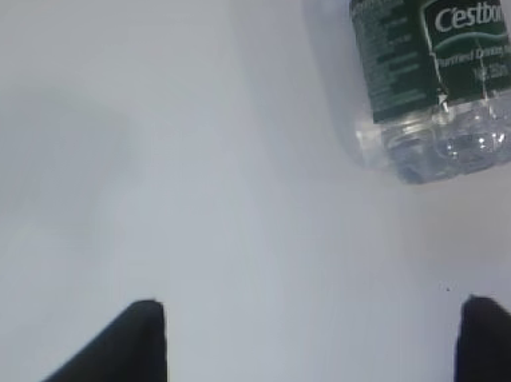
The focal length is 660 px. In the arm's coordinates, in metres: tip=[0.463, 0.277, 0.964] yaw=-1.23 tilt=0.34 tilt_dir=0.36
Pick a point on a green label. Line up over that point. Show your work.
Green label: at (430, 24)
Going straight down, the gripper lands at: (307, 229)
Error right in the image ~ 0.045 m
Error up in the image ~ 0.084 m
Image right, in the arm's axes = (cos(yaw), sin(yaw)) = (cos(-1.23), sin(-1.23)) = (0.334, -0.942)
Image up, in the arm's axes = (-sin(yaw), cos(yaw)) = (0.942, 0.334)
Move = error right * image right + error up * image up = 0.045 * (0.334, -0.942) + 0.084 * (0.942, 0.334) = (0.094, -0.014) m
Target = tip + move = (0.463, 0.277) + (0.094, -0.014) = (0.557, 0.263) m
Length of the move = sqrt(0.094**2 + (-0.014)**2) = 0.095 m
Already lined up (within 0.02 m)? 0.095 >= 0.02, so no
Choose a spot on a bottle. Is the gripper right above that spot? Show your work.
Bottle: at (451, 114)
Going straight down, the gripper lands at: (307, 229)
Error right in the image ~ 0.054 m
Error up in the image ~ 0.051 m
Image right, in the arm's axes = (cos(yaw), sin(yaw)) = (cos(-1.23), sin(-1.23)) = (0.334, -0.942)
Image up, in the arm's axes = (-sin(yaw), cos(yaw)) = (0.942, 0.334)
Move = error right * image right + error up * image up = 0.054 * (0.334, -0.942) + 0.051 * (0.942, 0.334) = (0.066, -0.034) m
Target = tip + move = (0.463, 0.277) + (0.066, -0.034) = (0.529, 0.243) m
Length of the move = sqrt(0.066**2 + (-0.034)**2) = 0.074 m
Lined up (within 0.02 m)? 0.074 >= 0.02, so no
